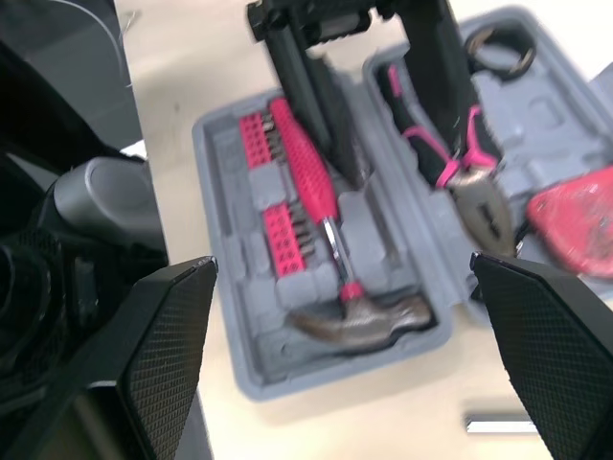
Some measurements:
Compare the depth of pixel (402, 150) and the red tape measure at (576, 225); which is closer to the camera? I'd say the red tape measure at (576, 225).
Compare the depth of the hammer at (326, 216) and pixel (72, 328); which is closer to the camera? I'd say the hammer at (326, 216).
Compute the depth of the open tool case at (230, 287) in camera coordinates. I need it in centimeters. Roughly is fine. Approximately 22 centimeters.
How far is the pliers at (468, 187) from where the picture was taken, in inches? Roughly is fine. 9 inches or so.
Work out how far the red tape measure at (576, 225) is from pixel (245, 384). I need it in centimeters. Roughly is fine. Around 20 centimeters, point to point.
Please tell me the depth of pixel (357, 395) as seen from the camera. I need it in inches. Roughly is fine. 8 inches from the camera.
